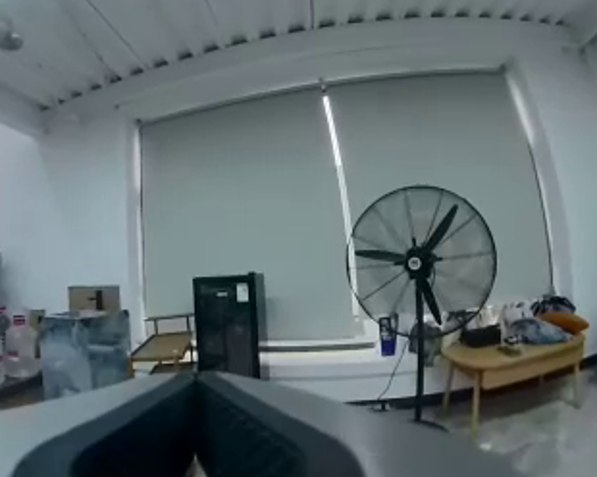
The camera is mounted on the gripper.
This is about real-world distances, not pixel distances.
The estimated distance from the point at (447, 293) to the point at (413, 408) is 106 cm.
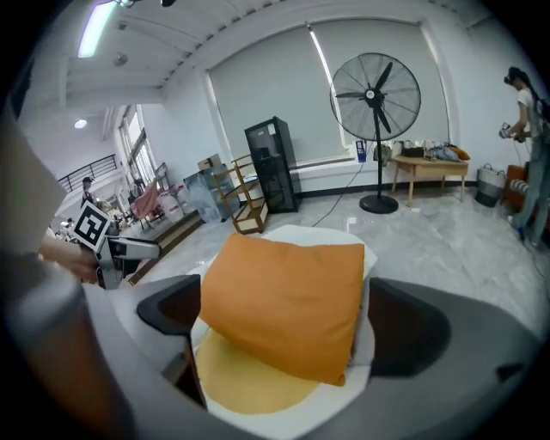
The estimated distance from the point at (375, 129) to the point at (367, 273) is 125 cm.
